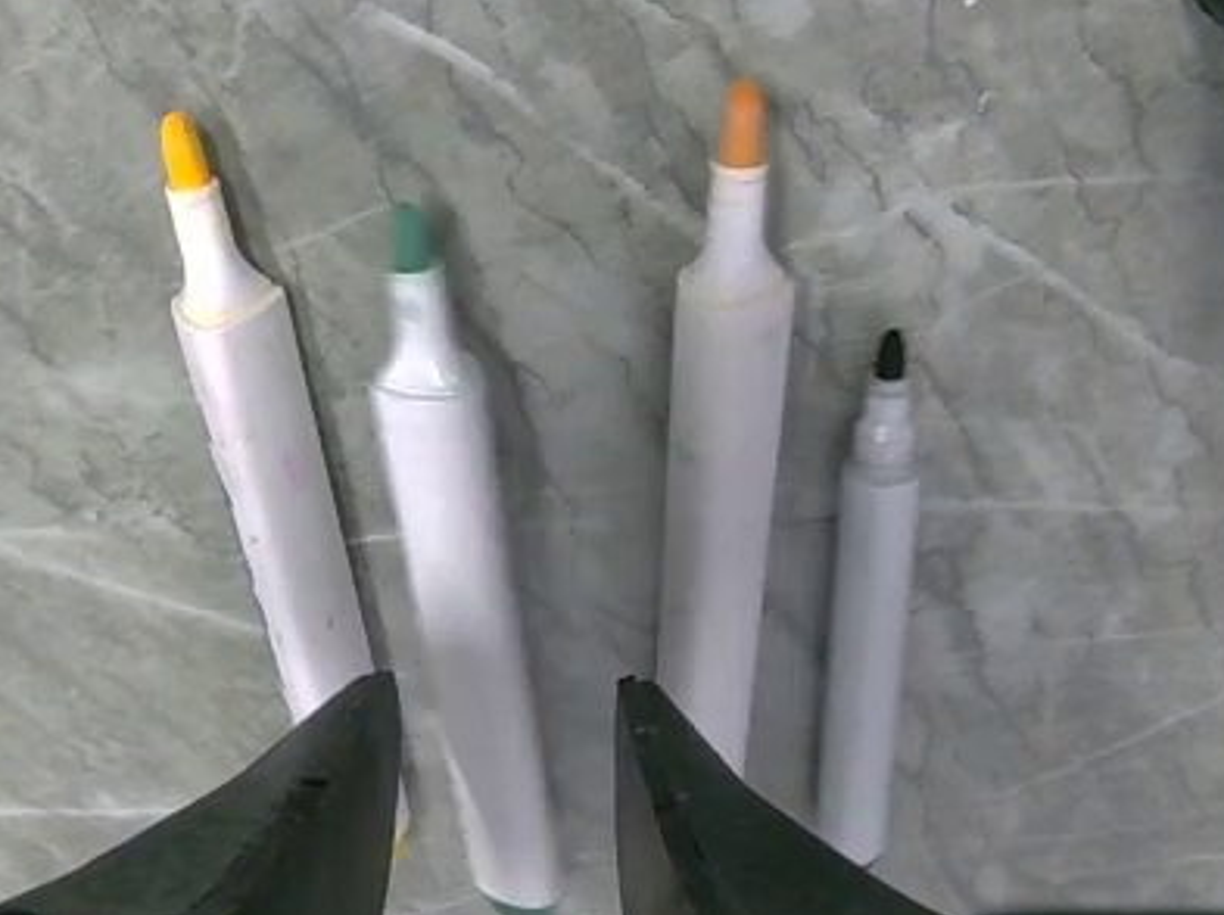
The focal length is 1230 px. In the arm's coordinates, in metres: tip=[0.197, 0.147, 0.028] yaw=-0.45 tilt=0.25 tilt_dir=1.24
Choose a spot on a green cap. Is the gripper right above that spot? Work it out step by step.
Green cap: at (412, 231)
Going straight down, the gripper lands at: (505, 643)
Gap right in the image ~ -0.009 m
Gap up in the image ~ 0.053 m
Image right, in the arm's axes = (cos(yaw), sin(yaw)) = (cos(-0.45), sin(-0.45)) = (0.900, -0.435)
Image up, in the arm's axes = (-sin(yaw), cos(yaw)) = (0.435, 0.900)
Move = gap right * image right + gap up * image up = -0.009 * (0.900, -0.435) + 0.053 * (0.435, 0.900) = (0.015, 0.052) m
Target = tip + move = (0.197, 0.147) + (0.015, 0.052) = (0.212, 0.199) m
Length of the move = sqrt(0.015**2 + 0.052**2) = 0.054 m
Lined up (within 0.02 m)? 0.054 >= 0.02, so no
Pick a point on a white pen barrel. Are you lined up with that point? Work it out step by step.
White pen barrel: at (434, 437)
Going straight down, the gripper lands at: (505, 643)
Gap right in the image ~ -0.007 m
Gap up in the image ~ 0.031 m
Image right, in the arm's axes = (cos(yaw), sin(yaw)) = (cos(-0.45), sin(-0.45)) = (0.900, -0.435)
Image up, in the arm's axes = (-sin(yaw), cos(yaw)) = (0.435, 0.900)
Move = gap right * image right + gap up * image up = -0.007 * (0.900, -0.435) + 0.031 * (0.435, 0.900) = (0.007, 0.031) m
Target = tip + move = (0.197, 0.147) + (0.007, 0.031) = (0.204, 0.178) m
Length of the move = sqrt(0.007**2 + 0.031**2) = 0.032 m
Lined up (within 0.02 m)? 0.032 >= 0.02, so no
